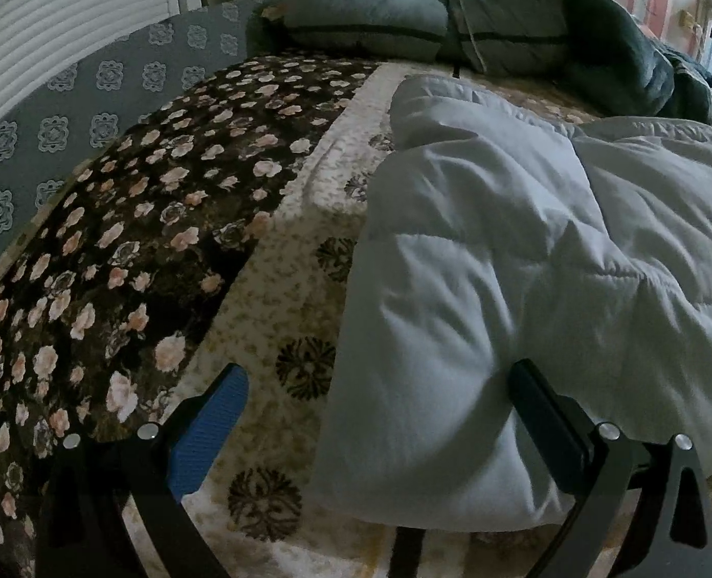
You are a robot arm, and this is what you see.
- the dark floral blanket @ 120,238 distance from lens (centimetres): 29.9
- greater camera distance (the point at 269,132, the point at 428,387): point at 269,132
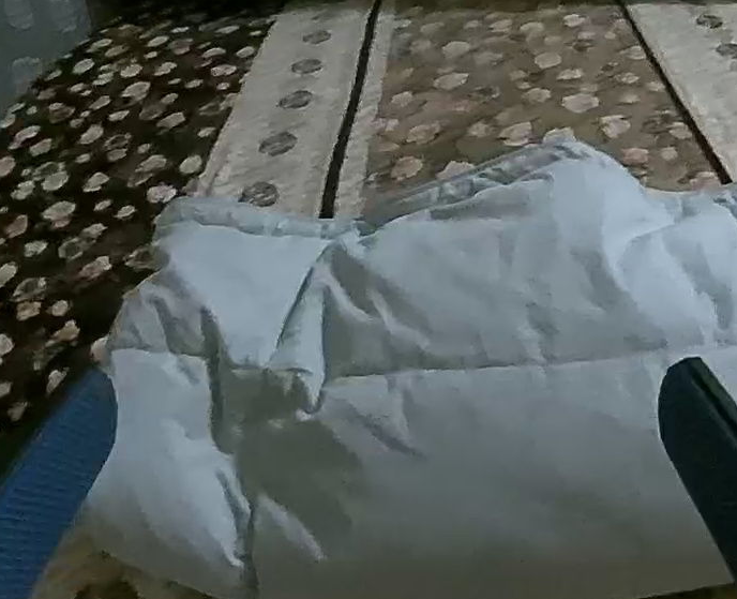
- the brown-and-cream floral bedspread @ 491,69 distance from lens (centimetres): 84.9
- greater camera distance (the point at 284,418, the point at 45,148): point at 45,148
